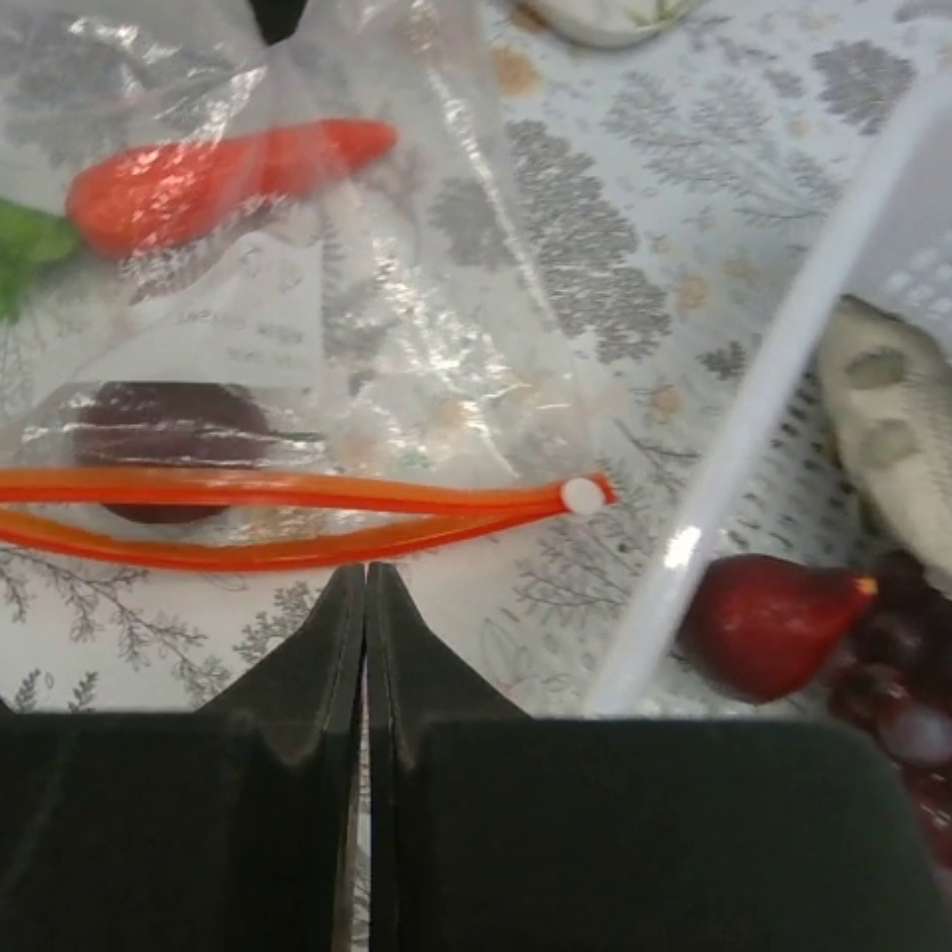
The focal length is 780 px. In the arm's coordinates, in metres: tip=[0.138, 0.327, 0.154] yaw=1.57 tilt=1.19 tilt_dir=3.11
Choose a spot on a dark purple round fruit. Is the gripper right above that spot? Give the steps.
Dark purple round fruit: at (137, 425)
Spot straight below the gripper: (336, 659)
Error right in the image ~ -0.076 m
Error up in the image ~ 0.082 m
Image right, in the arm's axes = (cos(yaw), sin(yaw)) = (cos(1.57), sin(1.57)) = (0.001, 1.000)
Image up, in the arm's axes = (-sin(yaw), cos(yaw)) = (-1.000, 0.001)
Move = error right * image right + error up * image up = -0.076 * (0.001, 1.000) + 0.082 * (-1.000, 0.001) = (-0.082, -0.076) m
Goal = tip + move = (0.138, 0.327) + (-0.082, -0.076) = (0.056, 0.251) m
Distance to move = sqrt((-0.082)**2 + (-0.076)**2) = 0.112 m
Lined up (within 0.02 m)? 0.112 >= 0.02, so no
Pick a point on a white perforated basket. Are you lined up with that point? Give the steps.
White perforated basket: at (913, 242)
Spot straight below the gripper: (336, 659)
Error right in the image ~ 0.221 m
Error up in the image ~ 0.157 m
Image right, in the arm's axes = (cos(yaw), sin(yaw)) = (cos(1.57), sin(1.57)) = (0.001, 1.000)
Image up, in the arm's axes = (-sin(yaw), cos(yaw)) = (-1.000, 0.001)
Move = error right * image right + error up * image up = 0.221 * (0.001, 1.000) + 0.157 * (-1.000, 0.001) = (-0.157, 0.221) m
Goal = tip + move = (0.138, 0.327) + (-0.157, 0.221) = (-0.019, 0.548) m
Distance to move = sqrt((-0.157)**2 + 0.221**2) = 0.271 m
Lined up (within 0.02 m)? 0.271 >= 0.02, so no
